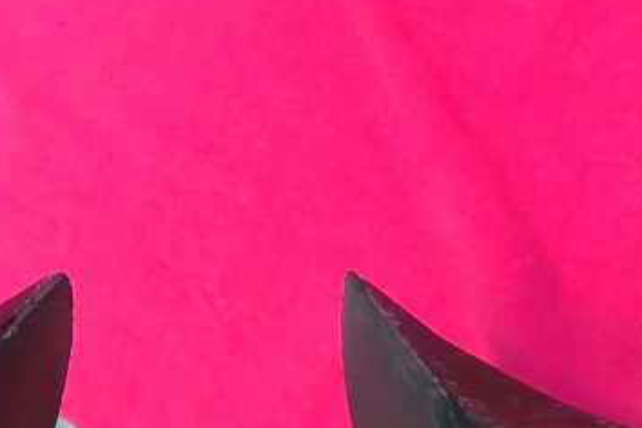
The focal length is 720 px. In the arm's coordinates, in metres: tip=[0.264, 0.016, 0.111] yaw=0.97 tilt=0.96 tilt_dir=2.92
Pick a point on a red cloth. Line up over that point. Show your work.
Red cloth: at (204, 46)
Where the gripper would land: (356, 260)
Gap right in the image ≈ -0.058 m
Gap up in the image ≈ 0.077 m
Image right, in the arm's axes = (cos(yaw), sin(yaw)) = (cos(0.97), sin(0.97)) = (0.565, 0.825)
Image up, in the arm's axes = (-sin(yaw), cos(yaw)) = (-0.825, 0.565)
Move = gap right * image right + gap up * image up = -0.058 * (0.565, 0.825) + 0.077 * (-0.825, 0.565) = (-0.096, -0.004) m
Target = tip + move = (0.264, 0.016) + (-0.096, -0.004) = (0.168, 0.012) m
Length of the move = sqrt((-0.096)^2 + (-0.004)^2) = 0.096 m
Lined up to begin with (within 0.02 m)? 0.096 >= 0.02, so no
